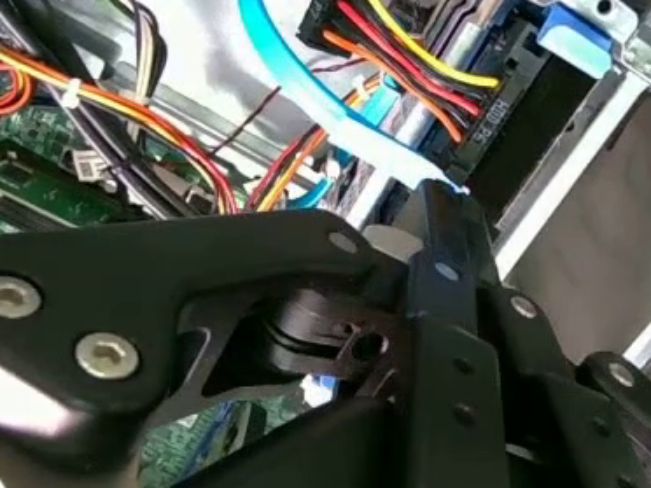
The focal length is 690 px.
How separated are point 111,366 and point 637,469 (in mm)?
64

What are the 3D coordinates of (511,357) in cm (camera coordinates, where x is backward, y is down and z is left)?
(-10.6, 1.8, -2.9)

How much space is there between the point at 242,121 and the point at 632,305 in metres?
0.197

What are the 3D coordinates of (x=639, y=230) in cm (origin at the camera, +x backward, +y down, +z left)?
(-24.2, -0.5, -11.4)

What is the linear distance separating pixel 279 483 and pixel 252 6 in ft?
0.430

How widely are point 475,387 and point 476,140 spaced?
8.8 centimetres

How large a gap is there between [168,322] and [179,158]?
25.4 centimetres

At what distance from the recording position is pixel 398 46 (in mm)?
162

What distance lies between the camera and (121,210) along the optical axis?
1.053 ft

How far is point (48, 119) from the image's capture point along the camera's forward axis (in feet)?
1.067

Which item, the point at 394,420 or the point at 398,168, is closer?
the point at 394,420

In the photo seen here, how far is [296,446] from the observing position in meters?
0.078

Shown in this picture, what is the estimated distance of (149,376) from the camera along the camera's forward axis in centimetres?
7.4

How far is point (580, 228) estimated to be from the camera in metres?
0.294

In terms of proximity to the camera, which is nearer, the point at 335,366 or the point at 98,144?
the point at 335,366

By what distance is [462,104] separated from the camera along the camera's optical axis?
16.2cm

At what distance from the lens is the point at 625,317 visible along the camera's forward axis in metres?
0.223

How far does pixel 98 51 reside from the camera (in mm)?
325

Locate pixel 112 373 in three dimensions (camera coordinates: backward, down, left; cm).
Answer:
(-7.3, 1.3, 2.2)

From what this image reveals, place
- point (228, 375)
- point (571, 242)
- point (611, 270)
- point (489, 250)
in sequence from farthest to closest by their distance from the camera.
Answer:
point (571, 242), point (611, 270), point (489, 250), point (228, 375)

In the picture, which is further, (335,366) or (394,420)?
(335,366)

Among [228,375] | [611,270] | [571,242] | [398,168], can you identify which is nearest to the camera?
[228,375]
